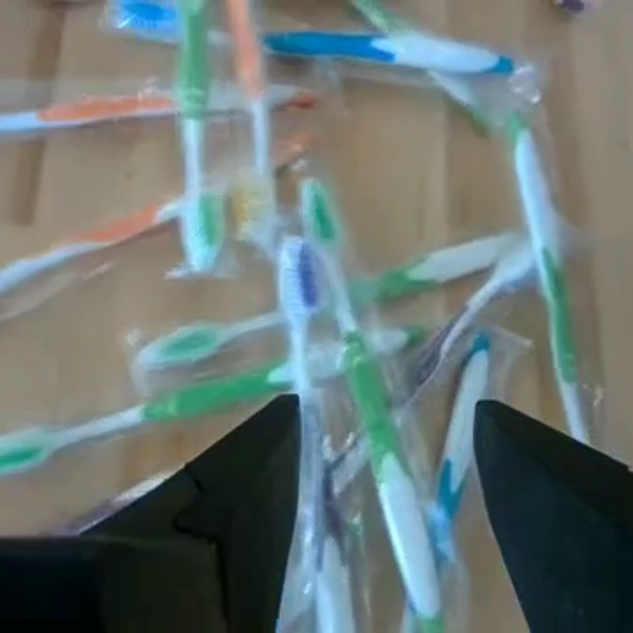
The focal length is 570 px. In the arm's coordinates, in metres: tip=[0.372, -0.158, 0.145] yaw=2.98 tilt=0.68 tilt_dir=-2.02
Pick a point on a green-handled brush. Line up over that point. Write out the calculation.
Green-handled brush: at (375, 438)
Where the gripper would land: (292, 460)
Offset right in the image ≈ 0.033 m
Offset up in the image ≈ 0.008 m
Image right, in the arm's axes = (cos(yaw), sin(yaw)) = (cos(2.98), sin(2.98)) = (-0.987, 0.161)
Image up, in the arm's axes = (-sin(yaw), cos(yaw)) = (-0.161, -0.987)
Move = offset right × image right + offset up × image up = 0.033 × (-0.987, 0.161) + 0.008 × (-0.161, -0.987) = (-0.034, -0.003) m
Goal = tip + move = (0.372, -0.158) + (-0.034, -0.003) = (0.338, -0.161) m
Length of the move = √((-0.034)² + (-0.003)²) = 0.034 m
Lined up before the move (within 0.02 m)? 0.034 ≥ 0.02, so no
